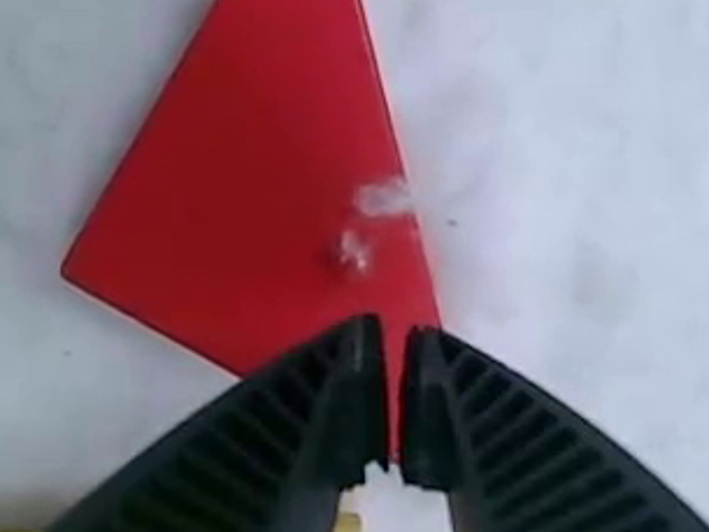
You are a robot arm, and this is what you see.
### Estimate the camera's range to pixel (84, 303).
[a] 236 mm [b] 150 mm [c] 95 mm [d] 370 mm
b

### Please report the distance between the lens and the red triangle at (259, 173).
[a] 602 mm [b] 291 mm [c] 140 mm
c

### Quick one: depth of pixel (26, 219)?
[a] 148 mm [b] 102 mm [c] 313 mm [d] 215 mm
a

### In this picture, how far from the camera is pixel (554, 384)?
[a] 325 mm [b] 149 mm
b

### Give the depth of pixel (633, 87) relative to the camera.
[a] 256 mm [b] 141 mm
b

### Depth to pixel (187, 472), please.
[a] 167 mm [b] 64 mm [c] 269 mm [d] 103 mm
d

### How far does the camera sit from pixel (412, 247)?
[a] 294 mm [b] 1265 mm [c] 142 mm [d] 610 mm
c

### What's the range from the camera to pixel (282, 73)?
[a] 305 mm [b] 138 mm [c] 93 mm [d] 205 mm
b

